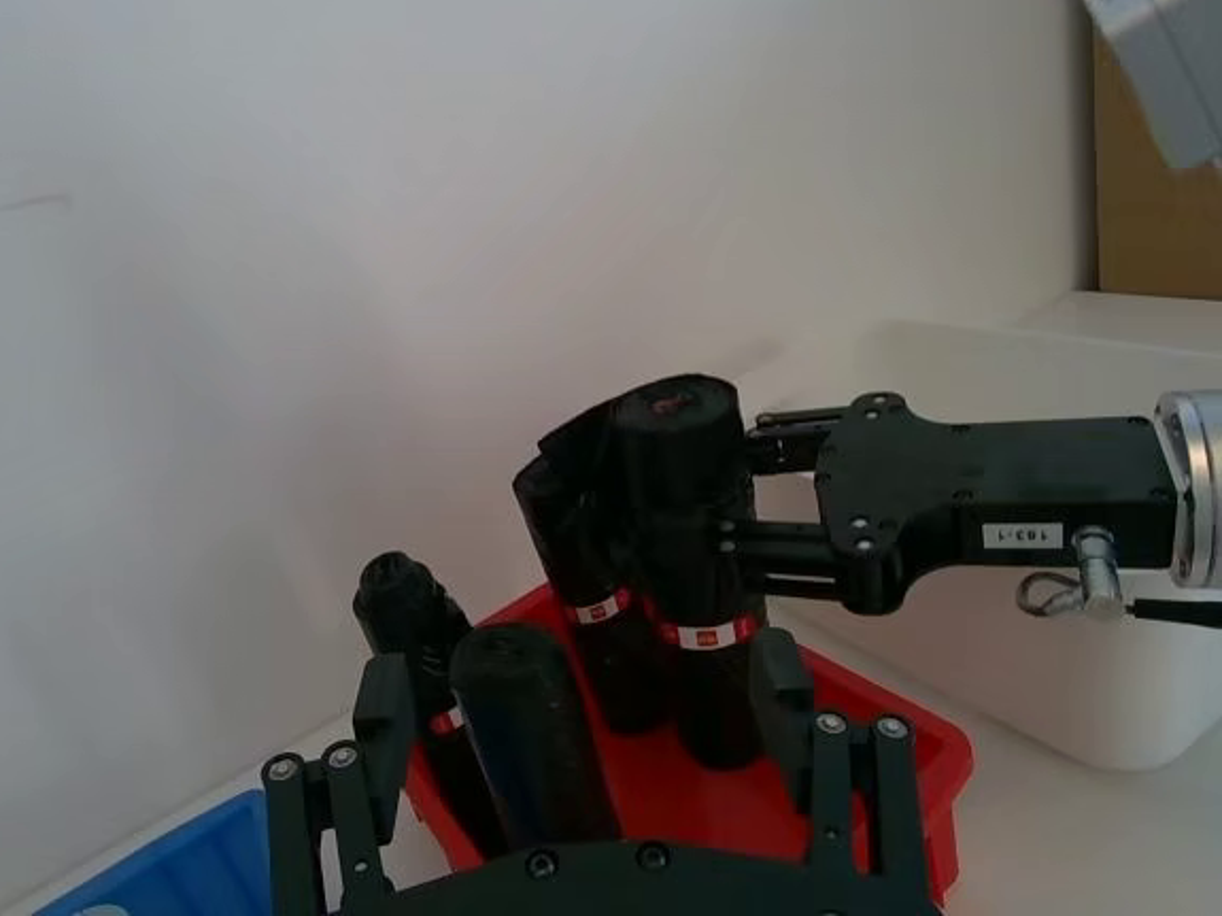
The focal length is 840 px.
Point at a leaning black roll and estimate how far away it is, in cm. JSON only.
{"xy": [523, 749], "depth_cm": 27.5}
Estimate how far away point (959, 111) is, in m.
0.713
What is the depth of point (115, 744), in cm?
46.9
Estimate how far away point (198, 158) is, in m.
0.445
